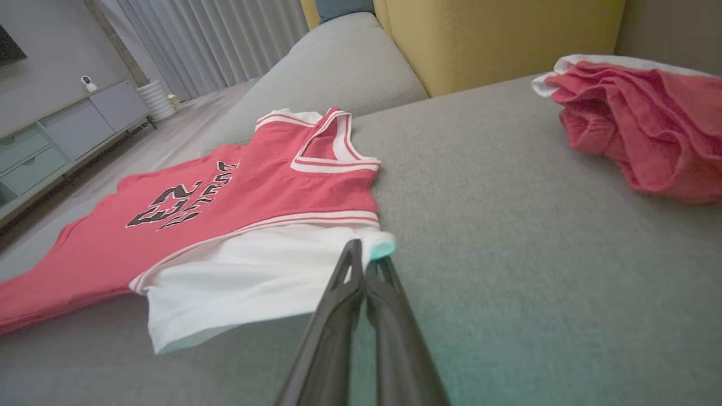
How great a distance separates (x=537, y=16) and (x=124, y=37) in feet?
13.279

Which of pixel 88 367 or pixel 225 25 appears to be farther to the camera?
pixel 225 25

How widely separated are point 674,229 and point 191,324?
26.5 centimetres

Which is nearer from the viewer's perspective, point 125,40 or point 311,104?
point 311,104

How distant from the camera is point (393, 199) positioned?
22.5 cm

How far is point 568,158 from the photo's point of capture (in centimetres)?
21.3

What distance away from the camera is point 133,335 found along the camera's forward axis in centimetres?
20.0

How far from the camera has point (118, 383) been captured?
17.8 centimetres

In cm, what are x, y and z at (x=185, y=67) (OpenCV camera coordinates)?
(-213.2, -191.5, 328.9)

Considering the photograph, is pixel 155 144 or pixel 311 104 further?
pixel 155 144

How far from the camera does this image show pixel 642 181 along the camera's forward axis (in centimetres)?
15.4

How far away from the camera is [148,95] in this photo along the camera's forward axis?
2785 millimetres

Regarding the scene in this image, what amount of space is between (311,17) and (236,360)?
2.888 metres

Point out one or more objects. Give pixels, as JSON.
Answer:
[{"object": "white sleeve", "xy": [242, 282]}]

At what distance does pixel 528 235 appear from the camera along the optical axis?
17.3 cm

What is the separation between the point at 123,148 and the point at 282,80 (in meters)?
2.609

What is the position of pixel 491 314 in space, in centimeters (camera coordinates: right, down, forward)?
(6.9, 4.8, 14.8)

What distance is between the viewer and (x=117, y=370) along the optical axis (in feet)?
0.605
